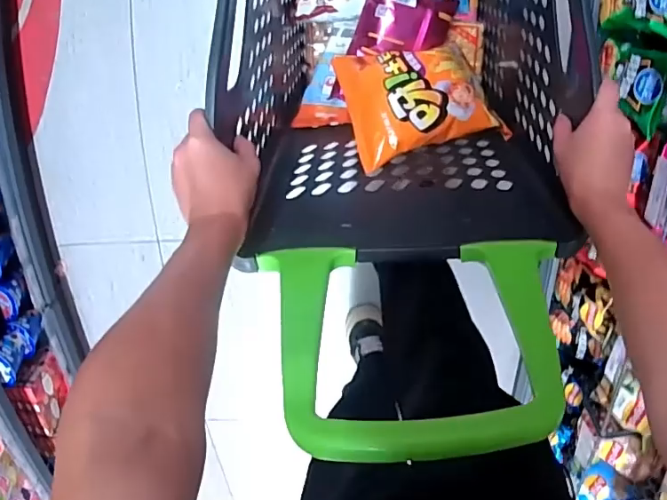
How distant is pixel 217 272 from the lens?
42.9cm

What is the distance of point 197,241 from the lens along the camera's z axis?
0.438 metres

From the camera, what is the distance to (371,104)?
0.683 m

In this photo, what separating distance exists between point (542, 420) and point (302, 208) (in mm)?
377

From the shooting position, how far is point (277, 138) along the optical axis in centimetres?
74.9

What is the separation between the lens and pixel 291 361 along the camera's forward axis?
1.481ft

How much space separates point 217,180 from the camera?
1.634 feet

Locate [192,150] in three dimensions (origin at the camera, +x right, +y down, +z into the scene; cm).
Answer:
(-13.6, -9.3, 50.2)

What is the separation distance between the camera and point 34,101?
1.136 m

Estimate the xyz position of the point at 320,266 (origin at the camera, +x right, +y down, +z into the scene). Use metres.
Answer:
(-0.013, 0.016, 0.533)

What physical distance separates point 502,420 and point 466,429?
0.029 m

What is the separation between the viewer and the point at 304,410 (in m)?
0.419

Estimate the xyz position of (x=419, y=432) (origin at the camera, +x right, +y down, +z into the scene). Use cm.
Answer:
(6.2, 13.9, 39.7)

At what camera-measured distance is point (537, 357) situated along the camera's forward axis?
1.398 feet

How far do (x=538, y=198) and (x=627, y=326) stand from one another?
0.307 meters
